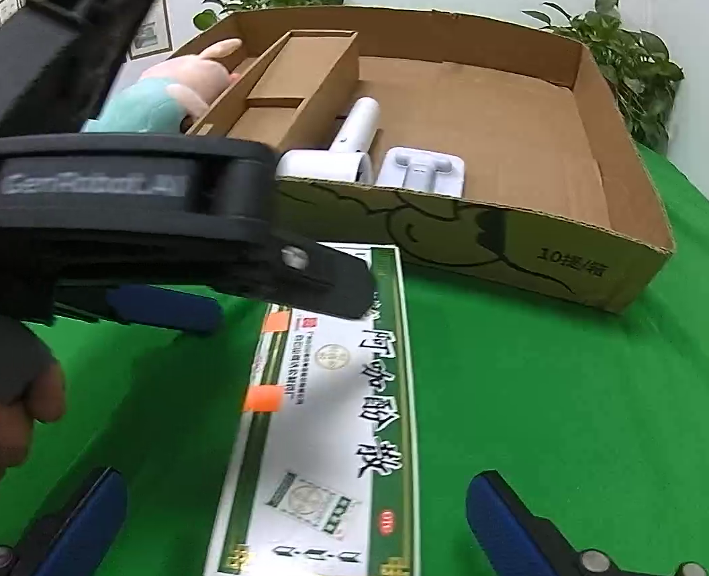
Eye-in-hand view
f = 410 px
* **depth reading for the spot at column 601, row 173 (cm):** 31.6
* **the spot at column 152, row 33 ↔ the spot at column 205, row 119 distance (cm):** 149.3
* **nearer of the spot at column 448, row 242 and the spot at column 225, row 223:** spot at column 225, row 223
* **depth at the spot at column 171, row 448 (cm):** 16.0
